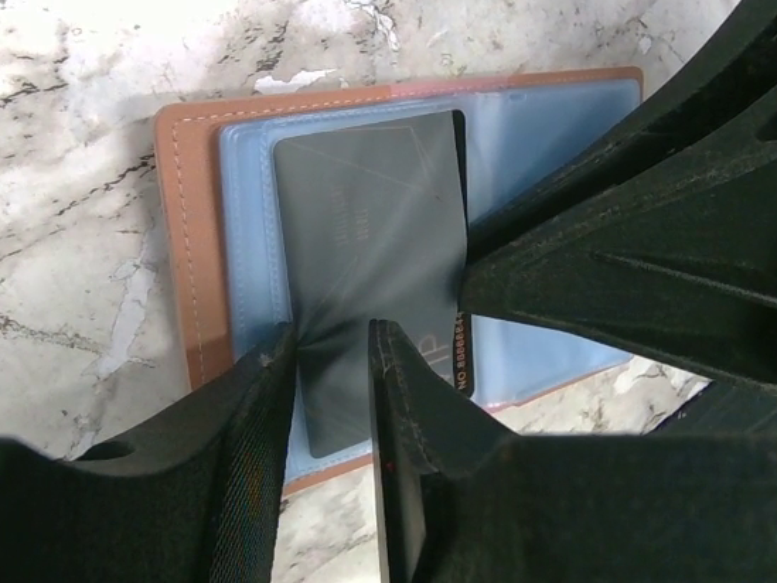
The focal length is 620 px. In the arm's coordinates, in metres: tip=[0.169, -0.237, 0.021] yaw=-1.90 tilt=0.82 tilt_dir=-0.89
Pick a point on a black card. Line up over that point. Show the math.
Black card: at (371, 203)
Spot straight below the gripper: (325, 328)
Offset right in the image ≈ 0.012 m
Offset up in the image ≈ 0.030 m
Image right, in the arm's axes = (cos(yaw), sin(yaw)) = (cos(-1.90), sin(-1.90)) = (-0.323, -0.946)
Image up, in the arm's axes = (-sin(yaw), cos(yaw)) = (0.946, -0.323)
Move = offset right * image right + offset up * image up = 0.012 * (-0.323, -0.946) + 0.030 * (0.946, -0.323) = (0.025, -0.021) m
New position = tip + move = (0.169, -0.237) + (0.025, -0.021) = (0.194, -0.258) m
Distance to move = sqrt(0.025^2 + (-0.021)^2) = 0.033 m
Already lined up (within 0.02 m)? 0.033 >= 0.02, so no
